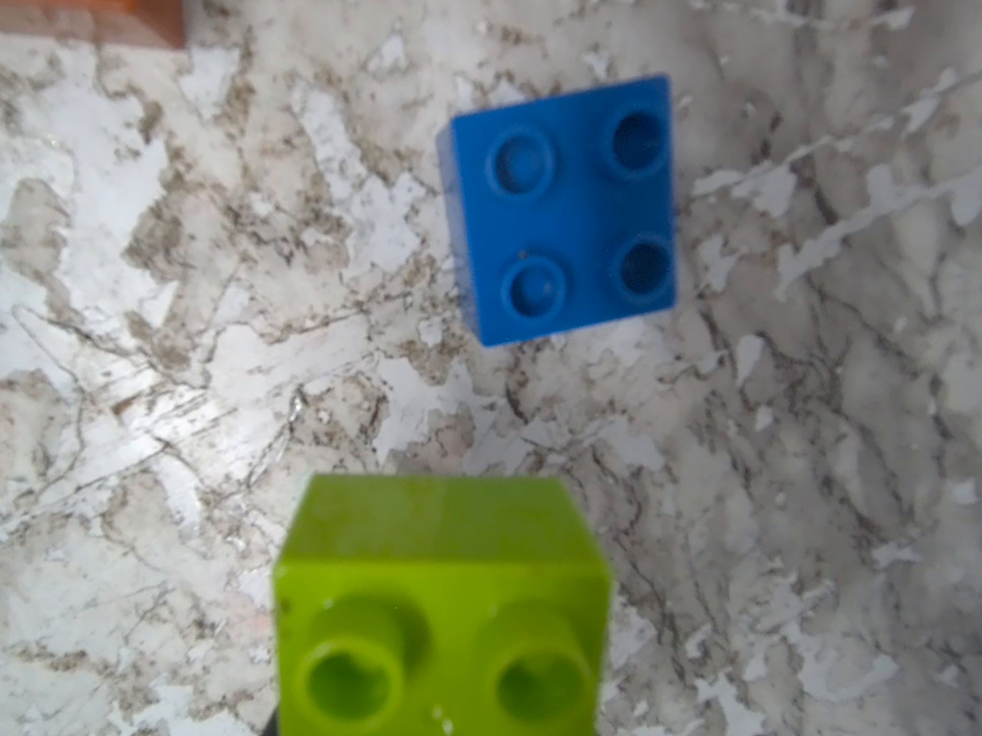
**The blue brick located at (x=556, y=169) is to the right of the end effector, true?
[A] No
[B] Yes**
B

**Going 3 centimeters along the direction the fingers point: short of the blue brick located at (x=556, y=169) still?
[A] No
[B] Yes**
A

